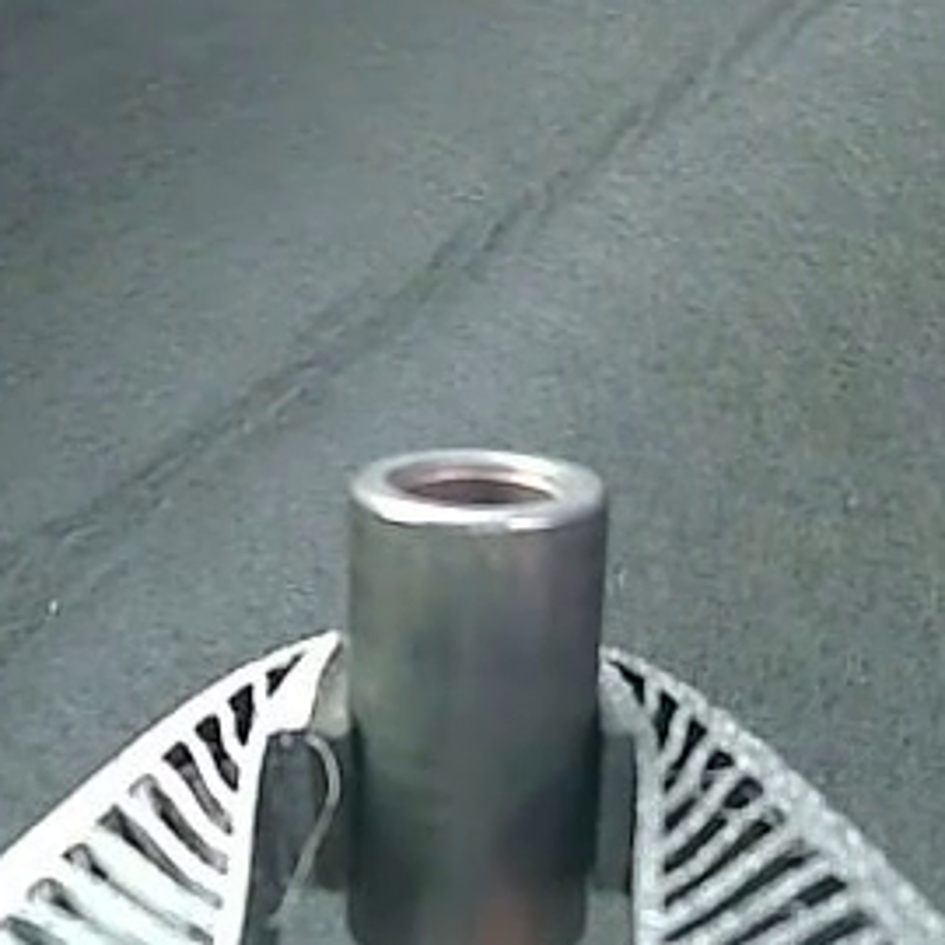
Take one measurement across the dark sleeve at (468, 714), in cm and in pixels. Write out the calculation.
Real size ≈ 2.0 cm
Edge pixels: (343, 705), (602, 725)
Size in pixels = √((602 − 343)² + (725 − 705)²) = 260 px
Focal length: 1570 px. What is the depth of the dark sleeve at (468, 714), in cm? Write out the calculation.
Distance = focal length × real size ÷ size in pixels = 1570 × 2.0 ÷ 260 = 12.1 cm
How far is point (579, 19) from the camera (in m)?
0.40
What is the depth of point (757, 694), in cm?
25.8
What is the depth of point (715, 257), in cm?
33.3
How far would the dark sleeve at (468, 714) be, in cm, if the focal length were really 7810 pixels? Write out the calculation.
Distance = focal length × real size ÷ size in pixels = 7810 × 2.0 ÷ 260 = 60.1 cm
